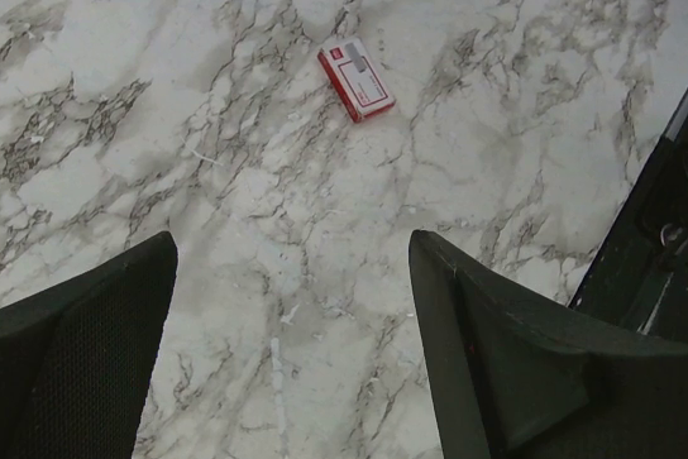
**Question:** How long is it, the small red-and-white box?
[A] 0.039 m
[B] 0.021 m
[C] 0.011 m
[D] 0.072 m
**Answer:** [D]

